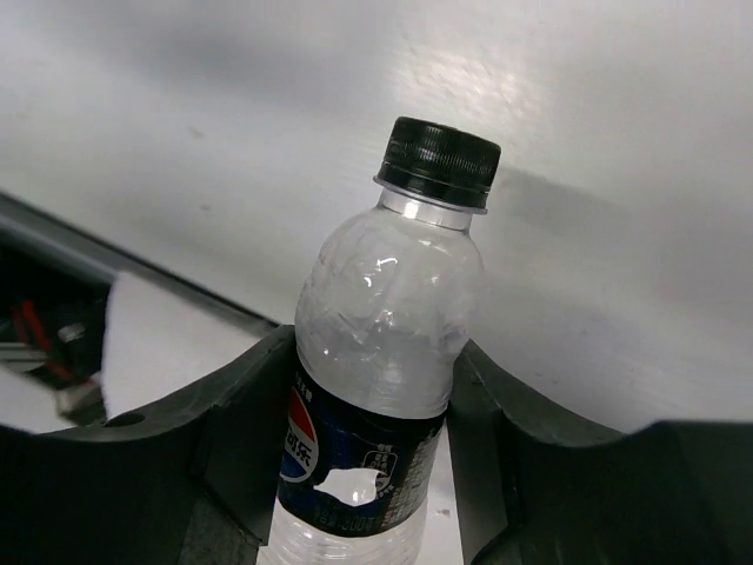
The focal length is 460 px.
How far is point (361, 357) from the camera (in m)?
0.108
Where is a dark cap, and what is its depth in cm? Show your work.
Location: (438, 161)
Edges: (387, 146), (492, 179)
Span in the image = sqrt((492 - 387)^2 + (179 - 146)^2) = 110 px
Real span: about 2.6 cm
Depth = focal length * real span / span in the image = 460 * 2.6 / 110 = 10.9 cm
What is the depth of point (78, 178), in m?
0.285
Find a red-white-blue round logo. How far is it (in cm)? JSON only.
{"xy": [301, 447], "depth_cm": 11.9}
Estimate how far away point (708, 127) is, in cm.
17.1
